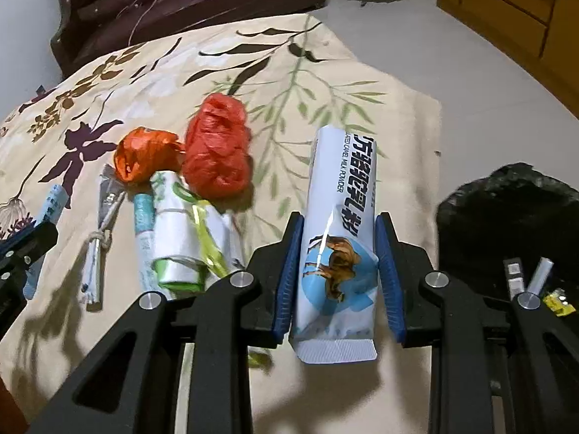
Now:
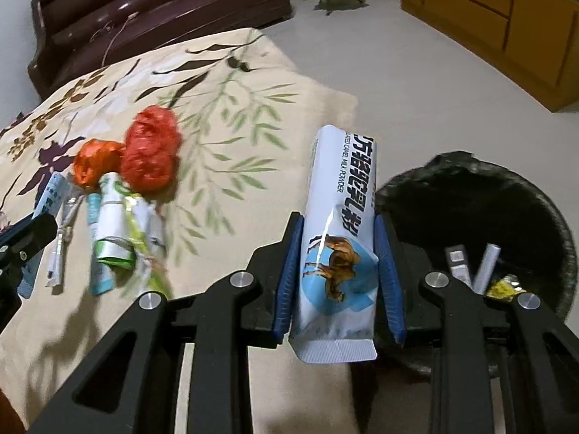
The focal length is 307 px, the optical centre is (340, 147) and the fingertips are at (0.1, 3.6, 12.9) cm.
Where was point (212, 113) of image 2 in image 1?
[285, 106]
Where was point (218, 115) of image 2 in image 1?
[294, 110]
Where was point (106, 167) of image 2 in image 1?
[157, 162]
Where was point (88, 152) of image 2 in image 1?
[135, 143]
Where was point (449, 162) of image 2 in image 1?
[515, 174]
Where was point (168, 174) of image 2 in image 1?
[245, 178]
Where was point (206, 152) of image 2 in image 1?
[286, 153]
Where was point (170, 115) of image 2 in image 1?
[240, 106]
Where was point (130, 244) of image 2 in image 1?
[201, 264]
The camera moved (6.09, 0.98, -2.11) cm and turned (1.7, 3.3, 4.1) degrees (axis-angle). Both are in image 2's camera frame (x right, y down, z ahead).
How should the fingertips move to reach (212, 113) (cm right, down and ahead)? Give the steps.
Same point in image 1: (285, 106)
Lens distortion: too large to triangulate
Depth by eye: about 27.9 cm
Right of the camera: about -12.5 cm
Down from the camera: about -3.3 cm
From the fingertips = (right, down, depth) - fingertips = (-12.5, -3.3, 27.9) - (0.1, 3.6, 12.9) = (-12.6, -6.9, 15.0) cm
Between the fingers? no
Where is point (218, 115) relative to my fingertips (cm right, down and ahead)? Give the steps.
Same point in image 1: (294, 110)
Lens distortion: too large to triangulate
Depth by eye: about 27.4 cm
Right of the camera: about -11.6 cm
Down from the camera: about -3.0 cm
From the fingertips = (right, down, depth) - fingertips = (-11.6, -3.0, 27.4) - (0.1, 3.6, 12.9) = (-11.7, -6.6, 14.5) cm
Between the fingers? no
